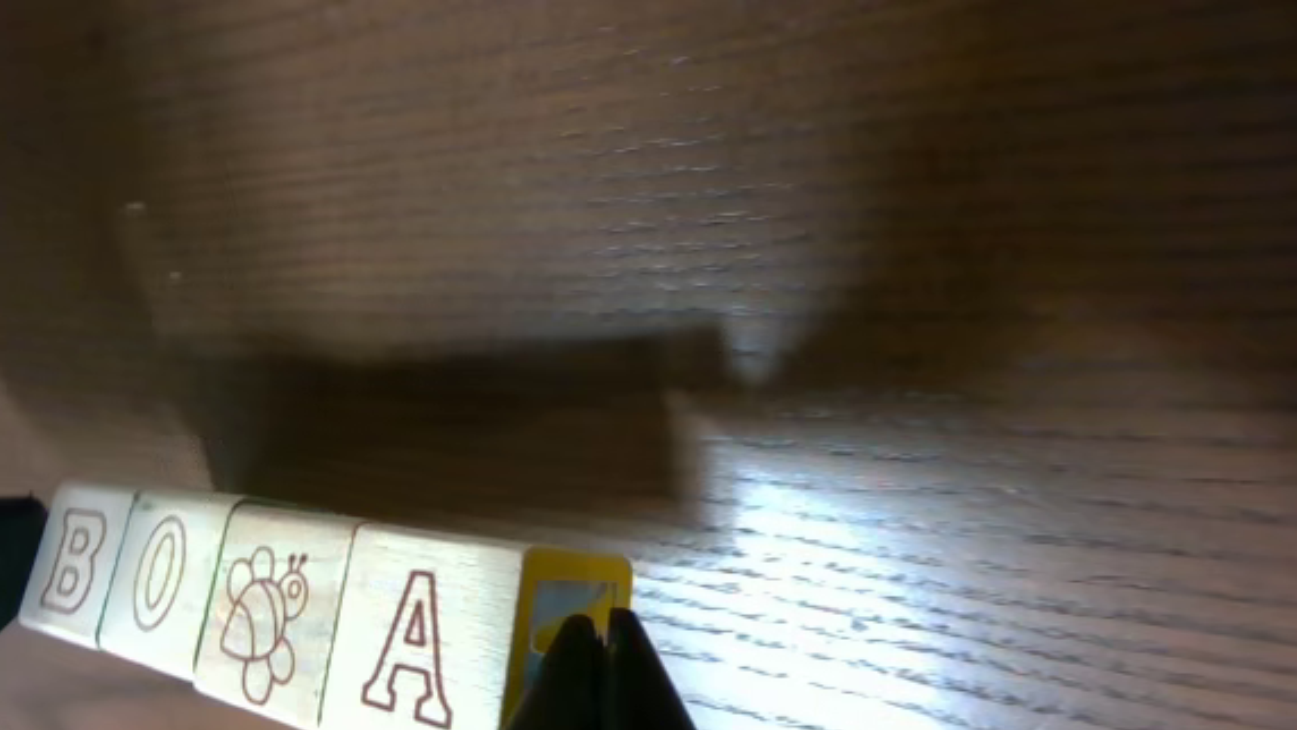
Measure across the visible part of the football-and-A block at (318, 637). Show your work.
True size ≈ 3.1 cm
Endpoints: (305, 728), (338, 515)
Apparent size = √((338 − 305)² + (728 − 515)²) = 216 px
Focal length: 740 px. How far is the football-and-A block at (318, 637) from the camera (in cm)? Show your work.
Depth = focal length × true size / apparent size = 740 × 3.1 / 216 = 10.6 cm
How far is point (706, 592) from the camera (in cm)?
13.0
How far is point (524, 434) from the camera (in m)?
0.137
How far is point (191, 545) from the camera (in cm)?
12.8
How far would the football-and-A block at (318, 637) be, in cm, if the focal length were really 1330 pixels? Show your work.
Depth = focal length × true size / apparent size = 1330 × 3.1 / 216 = 19.1 cm
